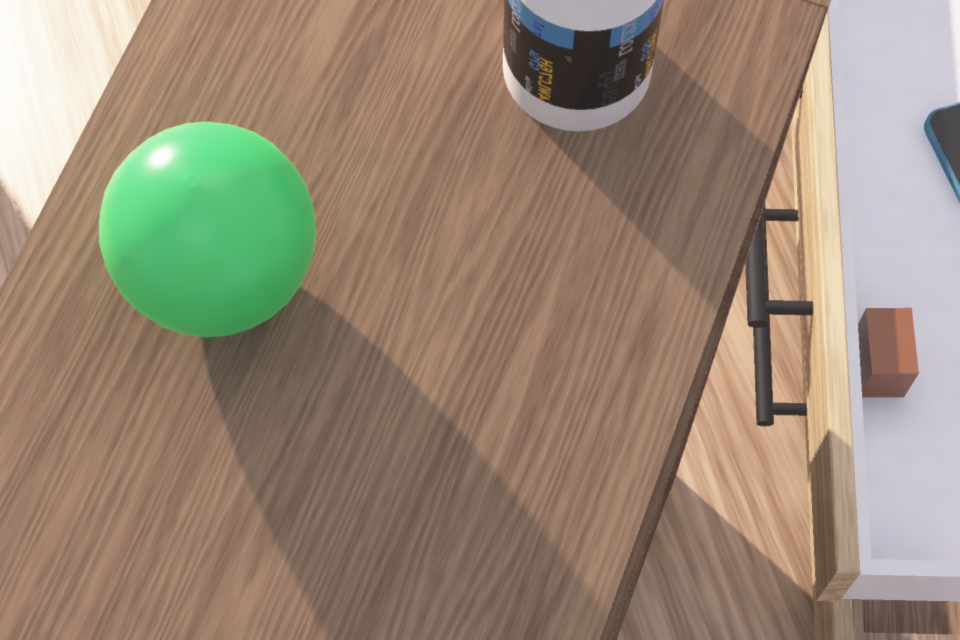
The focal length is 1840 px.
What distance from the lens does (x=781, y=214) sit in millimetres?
1193

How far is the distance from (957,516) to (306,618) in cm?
51.9

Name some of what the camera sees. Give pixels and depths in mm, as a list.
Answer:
- ball (207, 229): 543 mm

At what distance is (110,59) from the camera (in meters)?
1.297

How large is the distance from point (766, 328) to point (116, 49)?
500 mm

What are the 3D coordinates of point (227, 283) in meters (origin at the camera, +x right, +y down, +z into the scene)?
(-0.075, -0.011, 0.549)

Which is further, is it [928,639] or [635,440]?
[928,639]

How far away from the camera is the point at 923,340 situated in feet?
3.345

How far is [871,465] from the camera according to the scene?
3.254 ft

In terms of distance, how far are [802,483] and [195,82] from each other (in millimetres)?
651

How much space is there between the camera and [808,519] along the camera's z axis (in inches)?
46.04

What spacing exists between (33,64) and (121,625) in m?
0.809

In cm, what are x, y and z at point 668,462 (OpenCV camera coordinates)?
(9.0, 6.8, 87.7)

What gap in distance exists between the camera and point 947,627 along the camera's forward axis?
1.122m

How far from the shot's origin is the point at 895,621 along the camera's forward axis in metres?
1.123

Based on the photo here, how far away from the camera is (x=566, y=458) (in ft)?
1.911

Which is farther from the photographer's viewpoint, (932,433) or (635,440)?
(932,433)

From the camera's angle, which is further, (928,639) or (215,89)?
(928,639)
